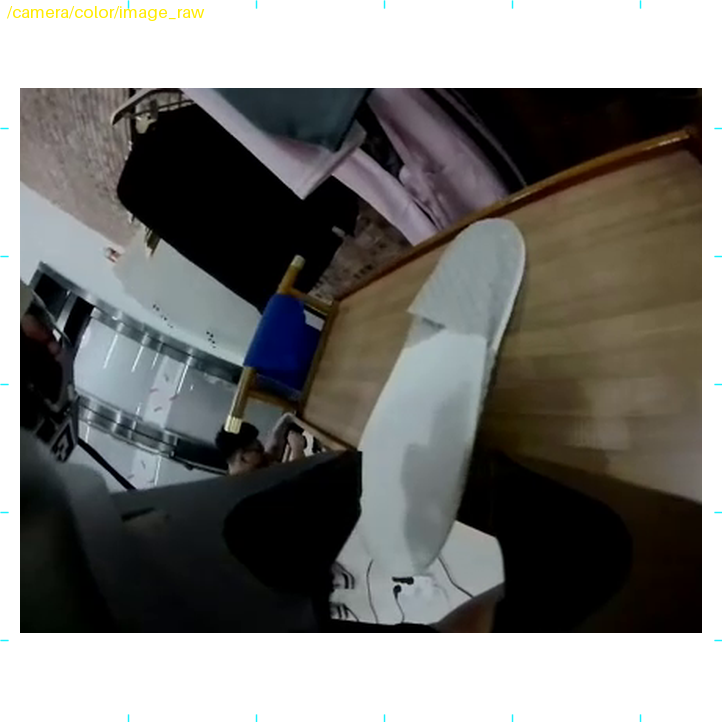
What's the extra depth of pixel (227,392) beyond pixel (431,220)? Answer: 208.5 centimetres.
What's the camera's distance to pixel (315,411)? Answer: 42.7 centimetres.
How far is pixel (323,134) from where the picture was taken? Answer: 20.0 centimetres.
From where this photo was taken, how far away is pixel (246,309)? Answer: 161.5 centimetres.
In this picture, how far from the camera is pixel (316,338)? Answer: 49.5 centimetres.
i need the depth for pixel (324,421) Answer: 38.6 centimetres.
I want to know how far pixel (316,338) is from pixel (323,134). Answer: 35.8 centimetres.
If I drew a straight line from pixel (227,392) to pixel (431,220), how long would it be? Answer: 267.5 centimetres.
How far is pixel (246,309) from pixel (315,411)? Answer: 145.1 centimetres.
